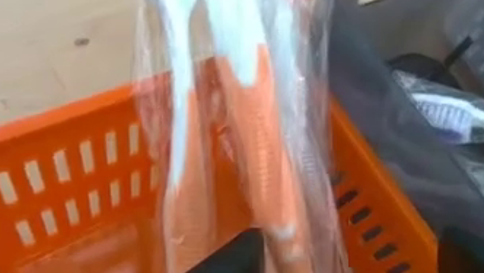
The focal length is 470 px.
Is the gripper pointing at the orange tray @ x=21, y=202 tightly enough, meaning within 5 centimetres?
No.

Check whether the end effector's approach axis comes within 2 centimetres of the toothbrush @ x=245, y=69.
No.

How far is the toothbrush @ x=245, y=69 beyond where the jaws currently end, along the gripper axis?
2.5 centimetres.

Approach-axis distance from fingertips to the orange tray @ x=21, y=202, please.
1.9 centimetres.

